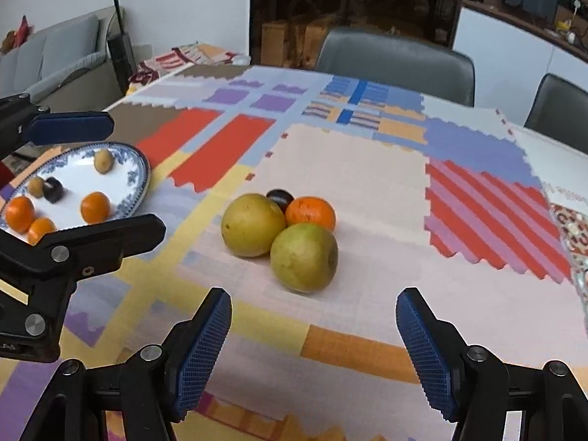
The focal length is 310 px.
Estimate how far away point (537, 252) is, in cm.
26.7
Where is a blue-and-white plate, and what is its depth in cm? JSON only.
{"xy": [124, 185], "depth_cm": 28.3}
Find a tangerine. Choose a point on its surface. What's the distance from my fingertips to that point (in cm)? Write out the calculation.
Where the fingertips would meet: at (316, 294), depth: about 12.9 cm
Tangerine: at (313, 210), depth: about 23.5 cm
Ahead = object depth - fingertip depth = 23.5 - 12.9 = 10.6 cm
Right of the fingertips: about -0.2 cm
Down from the fingertips: about -3.7 cm
Straight-line distance = sqrt(ahead^2 + right^2 + down^2) = sqrt(10.6^2 + (-0.2)^2 + (-3.7)^2) = 11.2 cm
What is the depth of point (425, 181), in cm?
34.2
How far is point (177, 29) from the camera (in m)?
1.487
